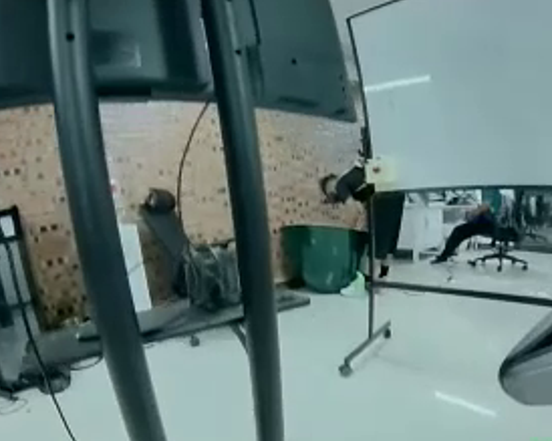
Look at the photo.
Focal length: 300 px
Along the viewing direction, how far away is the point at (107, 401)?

Around 1.14 m.

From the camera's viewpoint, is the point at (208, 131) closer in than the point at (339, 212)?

Yes.

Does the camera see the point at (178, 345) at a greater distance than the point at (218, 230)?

No.

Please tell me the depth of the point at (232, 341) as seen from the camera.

Around 1.88 m.

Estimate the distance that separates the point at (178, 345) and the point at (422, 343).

Around 1.57 m.

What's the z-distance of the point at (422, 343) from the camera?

Around 1.64 m.

